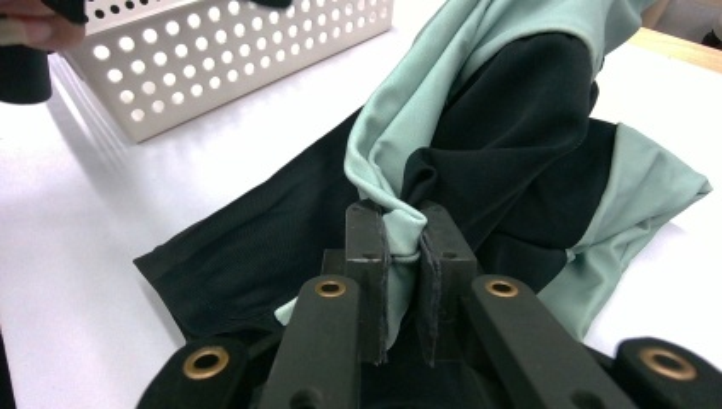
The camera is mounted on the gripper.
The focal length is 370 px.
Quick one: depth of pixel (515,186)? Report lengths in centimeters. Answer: approximately 11.0 cm
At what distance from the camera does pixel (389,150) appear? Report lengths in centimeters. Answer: approximately 11.1 cm
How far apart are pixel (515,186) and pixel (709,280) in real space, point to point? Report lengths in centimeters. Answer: approximately 16.0 cm
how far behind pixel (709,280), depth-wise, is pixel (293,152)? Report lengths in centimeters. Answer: approximately 7.4 cm
